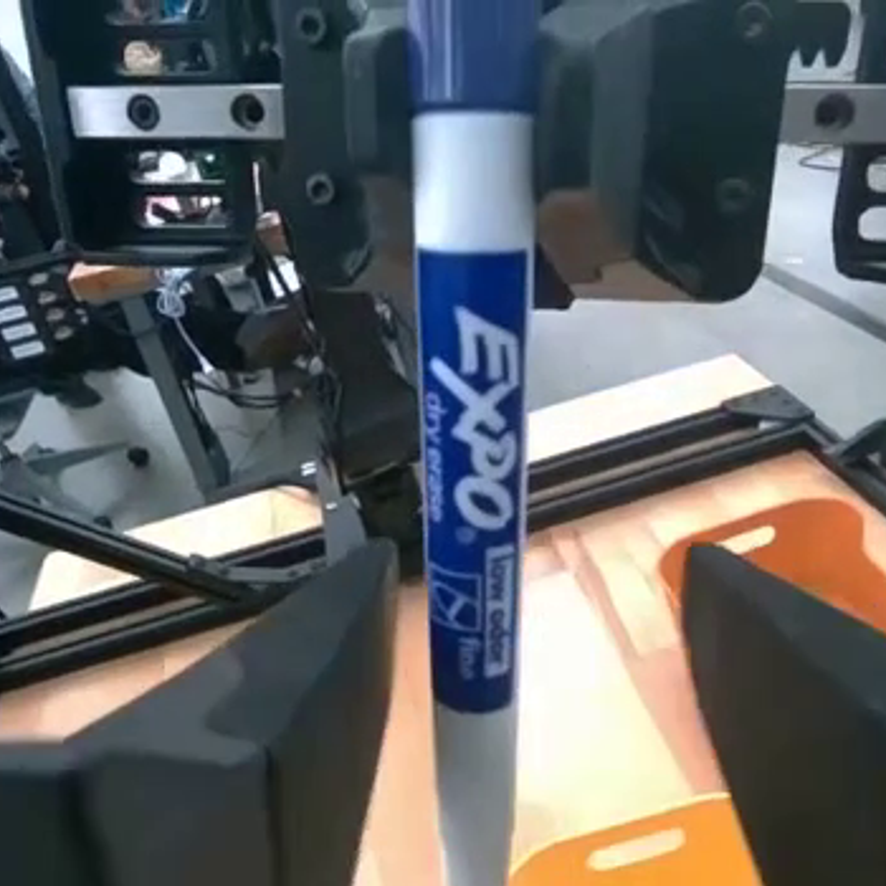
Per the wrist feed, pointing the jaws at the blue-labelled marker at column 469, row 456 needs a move up.
